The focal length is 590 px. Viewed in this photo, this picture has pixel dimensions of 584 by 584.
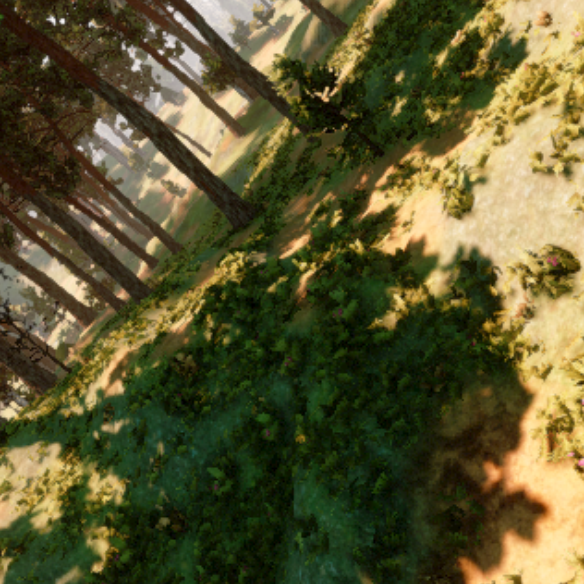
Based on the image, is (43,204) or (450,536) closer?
(450,536)

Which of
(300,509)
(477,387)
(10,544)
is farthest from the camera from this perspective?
(10,544)

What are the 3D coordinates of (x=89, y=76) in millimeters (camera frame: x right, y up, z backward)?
(-6809, 7221, -18357)

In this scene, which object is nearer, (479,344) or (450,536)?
(450,536)

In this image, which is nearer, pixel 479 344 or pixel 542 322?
pixel 542 322

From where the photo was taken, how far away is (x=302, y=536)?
899cm

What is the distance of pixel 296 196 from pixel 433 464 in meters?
12.1

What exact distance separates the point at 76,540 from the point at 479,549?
31.9ft

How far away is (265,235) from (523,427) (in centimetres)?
1045

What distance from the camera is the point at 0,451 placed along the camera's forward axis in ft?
56.9

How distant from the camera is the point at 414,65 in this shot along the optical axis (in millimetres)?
15083

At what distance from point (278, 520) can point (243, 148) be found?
35055 mm

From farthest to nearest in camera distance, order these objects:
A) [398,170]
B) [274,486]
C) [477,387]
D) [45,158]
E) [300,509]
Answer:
1. [45,158]
2. [398,170]
3. [274,486]
4. [300,509]
5. [477,387]

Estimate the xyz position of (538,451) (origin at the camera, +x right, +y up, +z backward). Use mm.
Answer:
(2799, -1731, -7607)

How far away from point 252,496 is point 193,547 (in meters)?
1.87

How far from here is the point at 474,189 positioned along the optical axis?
9283 mm

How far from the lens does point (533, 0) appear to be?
11051 millimetres

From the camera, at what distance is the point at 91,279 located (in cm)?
3854

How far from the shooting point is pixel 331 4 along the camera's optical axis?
1571 inches

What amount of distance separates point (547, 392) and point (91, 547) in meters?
10.5

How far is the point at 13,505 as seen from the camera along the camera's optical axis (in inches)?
622

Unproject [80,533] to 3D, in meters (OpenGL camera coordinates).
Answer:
(-4.81, -5.22, -14.16)

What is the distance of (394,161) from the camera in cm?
1388
